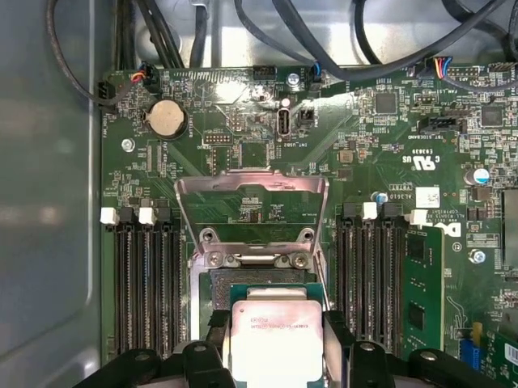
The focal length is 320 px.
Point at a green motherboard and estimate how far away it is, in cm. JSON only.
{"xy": [401, 141], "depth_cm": 17.8}
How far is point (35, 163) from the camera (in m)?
0.136
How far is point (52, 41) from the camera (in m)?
0.144
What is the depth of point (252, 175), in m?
0.181
